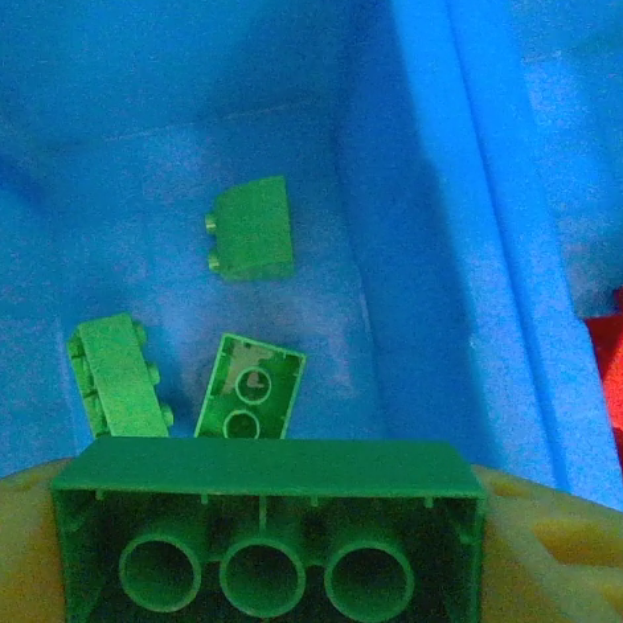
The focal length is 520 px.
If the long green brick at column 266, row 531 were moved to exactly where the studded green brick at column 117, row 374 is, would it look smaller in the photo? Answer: Yes
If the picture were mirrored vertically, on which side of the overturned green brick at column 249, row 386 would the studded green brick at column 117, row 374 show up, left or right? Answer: Left
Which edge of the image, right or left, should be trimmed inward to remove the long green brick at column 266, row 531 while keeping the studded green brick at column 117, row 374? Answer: Right
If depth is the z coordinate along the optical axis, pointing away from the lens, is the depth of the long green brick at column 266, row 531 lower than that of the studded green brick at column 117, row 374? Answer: Yes
